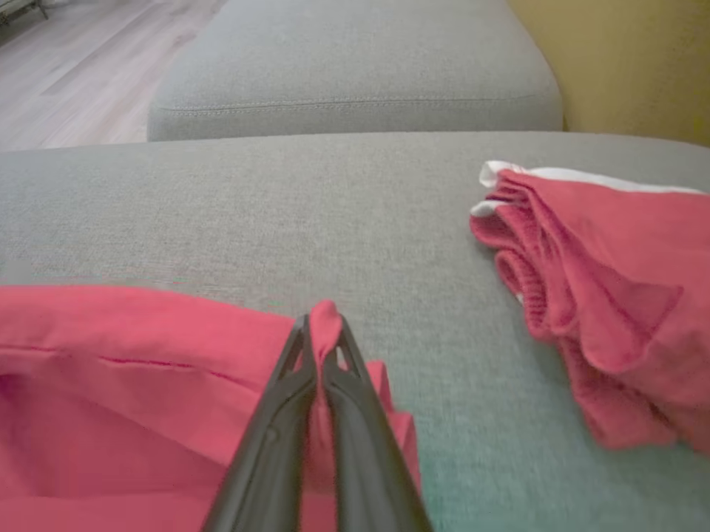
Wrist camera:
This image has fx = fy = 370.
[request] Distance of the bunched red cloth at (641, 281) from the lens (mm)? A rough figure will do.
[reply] Depth: 124 millimetres.
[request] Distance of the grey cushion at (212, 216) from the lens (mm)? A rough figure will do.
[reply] Depth: 235 millimetres.
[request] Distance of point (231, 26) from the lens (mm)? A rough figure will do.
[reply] Depth: 573 millimetres.
